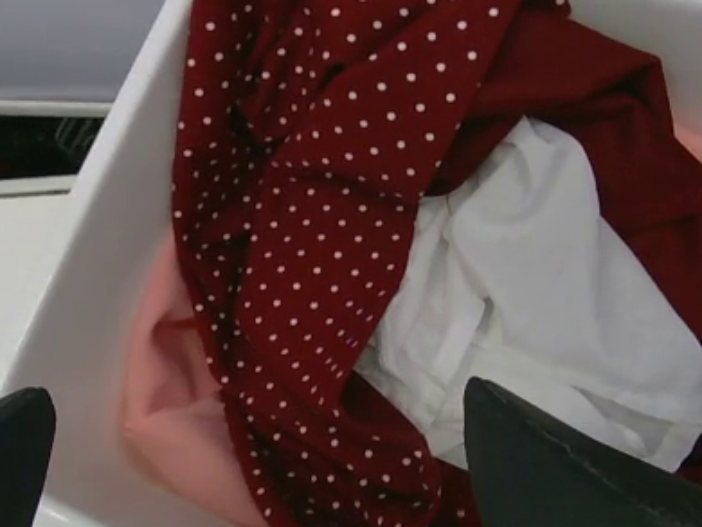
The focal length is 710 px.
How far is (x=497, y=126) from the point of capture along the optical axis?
0.33 meters

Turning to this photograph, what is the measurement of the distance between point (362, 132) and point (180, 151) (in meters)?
0.08

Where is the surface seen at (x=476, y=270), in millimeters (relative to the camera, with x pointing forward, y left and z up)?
(324, -55, -3)

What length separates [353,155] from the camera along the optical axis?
315mm

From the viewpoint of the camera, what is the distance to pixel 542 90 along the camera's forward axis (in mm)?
315

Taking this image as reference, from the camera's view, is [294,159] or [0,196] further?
[0,196]

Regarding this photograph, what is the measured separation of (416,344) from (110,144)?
5.99 inches

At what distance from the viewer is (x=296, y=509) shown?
27.0 cm

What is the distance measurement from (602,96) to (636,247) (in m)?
0.07

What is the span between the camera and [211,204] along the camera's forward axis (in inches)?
12.46

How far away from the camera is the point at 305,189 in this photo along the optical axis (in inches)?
12.75

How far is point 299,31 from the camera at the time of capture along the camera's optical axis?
309 mm

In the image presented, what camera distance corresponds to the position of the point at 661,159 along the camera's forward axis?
0.32m

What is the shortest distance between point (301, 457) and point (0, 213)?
310 mm

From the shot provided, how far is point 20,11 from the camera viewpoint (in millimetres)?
391

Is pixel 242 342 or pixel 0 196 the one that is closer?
pixel 242 342

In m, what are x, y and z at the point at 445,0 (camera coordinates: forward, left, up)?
(0.303, -0.038, 0.107)

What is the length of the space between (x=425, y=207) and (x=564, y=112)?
7.2 centimetres

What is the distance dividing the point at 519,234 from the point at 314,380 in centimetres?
11.1

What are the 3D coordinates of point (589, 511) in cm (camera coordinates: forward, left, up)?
(9.1, -3.0, -3.1)
